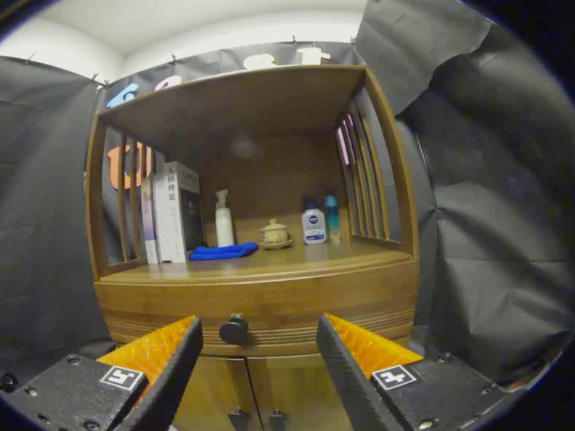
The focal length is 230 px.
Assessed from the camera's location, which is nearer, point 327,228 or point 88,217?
point 88,217

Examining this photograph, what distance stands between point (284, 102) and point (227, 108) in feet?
0.406

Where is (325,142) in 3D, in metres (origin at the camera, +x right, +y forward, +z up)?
(0.119, 0.672, 0.253)

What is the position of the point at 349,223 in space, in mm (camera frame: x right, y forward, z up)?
(175, 642, -23)

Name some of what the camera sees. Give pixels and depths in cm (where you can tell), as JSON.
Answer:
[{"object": "white spray bottle", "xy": [224, 220], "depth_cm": 61.3}, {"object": "saucer", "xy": [276, 246], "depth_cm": 57.7}, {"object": "folded blue cloth", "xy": [224, 251], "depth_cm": 50.4}, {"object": "white lotion bottle", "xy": [313, 225], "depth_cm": 62.2}, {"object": "countertop", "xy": [301, 259]}, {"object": "round black drawer knob", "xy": [233, 330], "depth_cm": 24.9}]

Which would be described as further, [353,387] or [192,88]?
[192,88]

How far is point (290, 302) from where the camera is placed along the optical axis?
0.292m

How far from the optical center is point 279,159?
671mm

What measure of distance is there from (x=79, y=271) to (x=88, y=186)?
3.230 ft

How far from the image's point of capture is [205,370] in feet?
0.909

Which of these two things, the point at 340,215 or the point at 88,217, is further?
the point at 340,215

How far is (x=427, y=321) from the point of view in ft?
2.685

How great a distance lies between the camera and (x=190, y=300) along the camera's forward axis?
0.292 meters

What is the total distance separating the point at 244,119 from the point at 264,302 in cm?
46.3

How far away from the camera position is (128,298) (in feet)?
0.951

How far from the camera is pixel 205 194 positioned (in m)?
0.665

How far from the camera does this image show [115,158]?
40.18 inches

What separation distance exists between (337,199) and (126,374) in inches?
25.71
